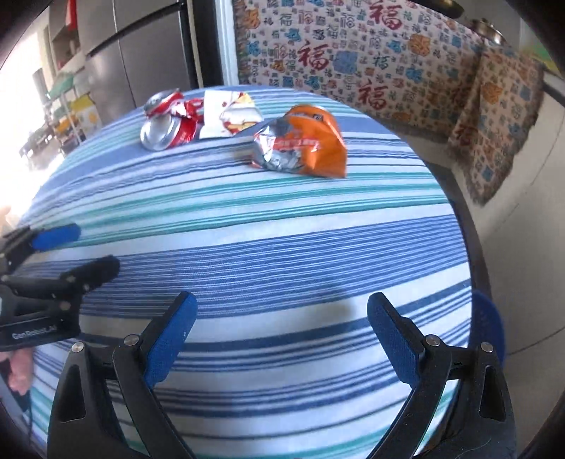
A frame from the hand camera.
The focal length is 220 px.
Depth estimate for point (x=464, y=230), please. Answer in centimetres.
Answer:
About 71.0 centimetres from the camera.
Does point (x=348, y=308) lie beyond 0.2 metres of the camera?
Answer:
No.
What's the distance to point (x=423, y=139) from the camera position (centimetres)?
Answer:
That's 74.2 centimetres.
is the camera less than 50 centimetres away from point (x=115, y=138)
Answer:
Yes.
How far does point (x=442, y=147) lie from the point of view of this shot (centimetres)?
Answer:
Point (x=442, y=147) sits about 73.2 centimetres away.
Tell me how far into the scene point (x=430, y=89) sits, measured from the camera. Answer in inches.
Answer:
It's roughly 21.5 inches from the lens.
